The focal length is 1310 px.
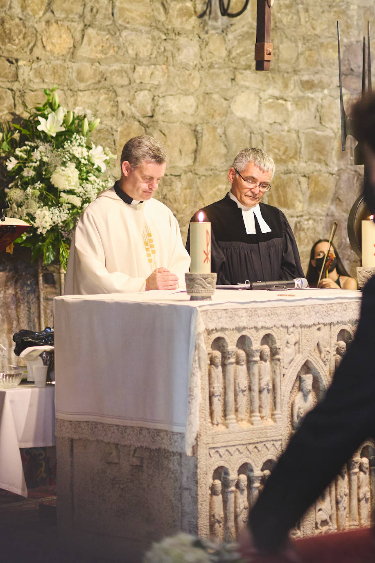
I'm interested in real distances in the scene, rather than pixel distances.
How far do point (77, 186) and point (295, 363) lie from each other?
14.3 ft

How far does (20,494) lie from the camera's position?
568 centimetres

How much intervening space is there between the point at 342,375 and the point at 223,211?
646 centimetres

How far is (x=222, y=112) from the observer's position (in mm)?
11699

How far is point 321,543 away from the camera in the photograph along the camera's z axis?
237cm

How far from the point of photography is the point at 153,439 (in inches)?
182

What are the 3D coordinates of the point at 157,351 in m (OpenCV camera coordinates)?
(-0.10, 0.25, 4.58)

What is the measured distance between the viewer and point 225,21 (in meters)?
11.7

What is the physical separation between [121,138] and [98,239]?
3.85m

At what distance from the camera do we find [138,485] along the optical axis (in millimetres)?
4788

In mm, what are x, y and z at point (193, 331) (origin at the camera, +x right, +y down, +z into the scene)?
(18, 166, 4333)

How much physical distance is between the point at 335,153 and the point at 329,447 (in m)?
10.9

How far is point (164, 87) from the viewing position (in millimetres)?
11191

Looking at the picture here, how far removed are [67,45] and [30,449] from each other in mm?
4322

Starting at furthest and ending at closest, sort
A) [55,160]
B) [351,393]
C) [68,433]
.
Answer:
1. [55,160]
2. [68,433]
3. [351,393]

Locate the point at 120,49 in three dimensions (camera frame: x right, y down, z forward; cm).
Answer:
(-56, -193, 1085)

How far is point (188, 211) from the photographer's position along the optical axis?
454 inches

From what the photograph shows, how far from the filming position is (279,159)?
12.2 metres

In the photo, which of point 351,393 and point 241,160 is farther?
point 241,160

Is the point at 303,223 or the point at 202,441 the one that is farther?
the point at 303,223

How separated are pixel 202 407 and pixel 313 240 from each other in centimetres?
830

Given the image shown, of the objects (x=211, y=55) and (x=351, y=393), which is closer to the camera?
(x=351, y=393)

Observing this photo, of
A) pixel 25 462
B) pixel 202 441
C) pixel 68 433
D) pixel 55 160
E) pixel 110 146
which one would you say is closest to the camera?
pixel 202 441
